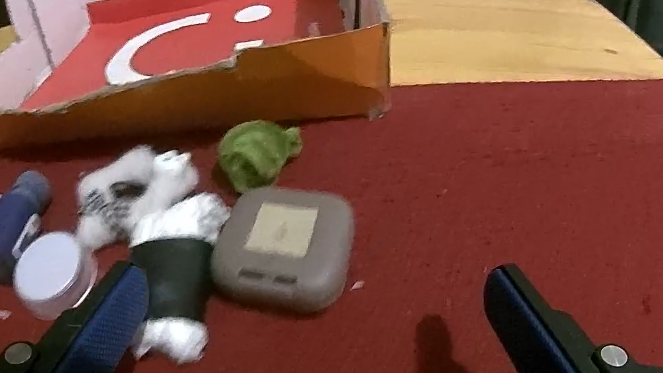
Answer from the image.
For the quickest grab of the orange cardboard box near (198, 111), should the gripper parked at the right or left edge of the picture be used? left
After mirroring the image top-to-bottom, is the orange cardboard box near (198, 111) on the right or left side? left
